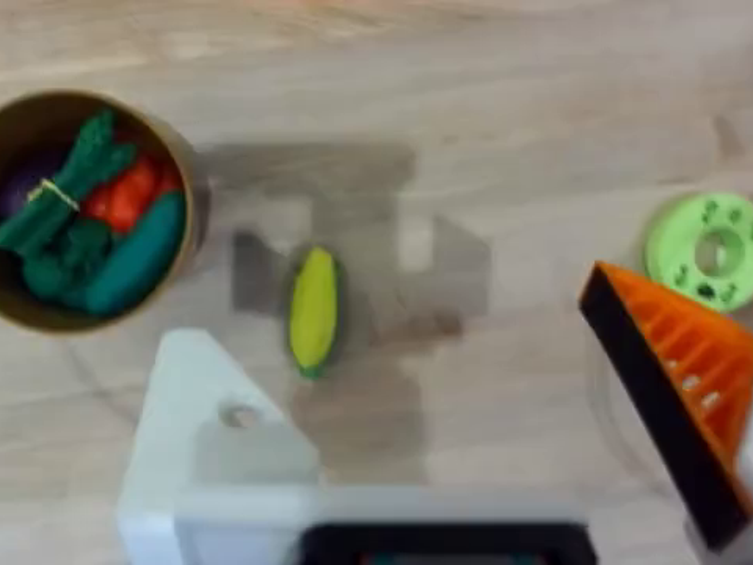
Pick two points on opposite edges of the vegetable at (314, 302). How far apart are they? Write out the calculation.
Actual size ≈ 9.6 cm
Edge pixels: (309, 377), (318, 245)
Apparent size = √((318 - 309)² + (377 - 245)²) = 132 px
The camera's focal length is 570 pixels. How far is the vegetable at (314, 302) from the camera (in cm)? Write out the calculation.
Depth = focal length × actual size / apparent size = 570 × 9.6 / 132 = 41.5 cm
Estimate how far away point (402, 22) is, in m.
0.440
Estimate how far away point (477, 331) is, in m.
0.438
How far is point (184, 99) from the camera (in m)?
0.431
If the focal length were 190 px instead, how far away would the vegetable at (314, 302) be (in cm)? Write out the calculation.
Depth = focal length × actual size / apparent size = 190 × 9.6 / 132 = 13.8 cm
